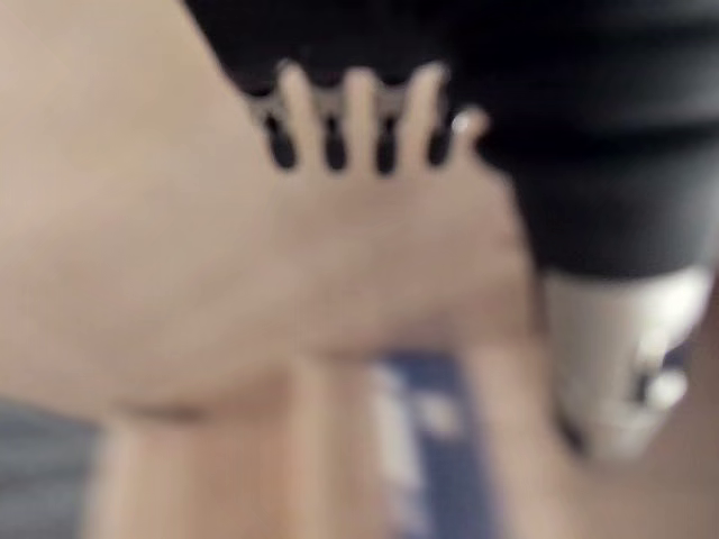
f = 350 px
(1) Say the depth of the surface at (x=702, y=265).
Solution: About 3.7 inches
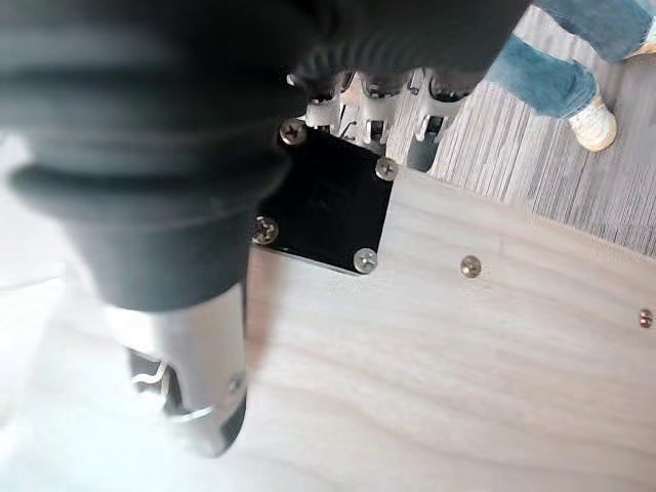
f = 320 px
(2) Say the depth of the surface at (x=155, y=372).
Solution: About 3.0 inches
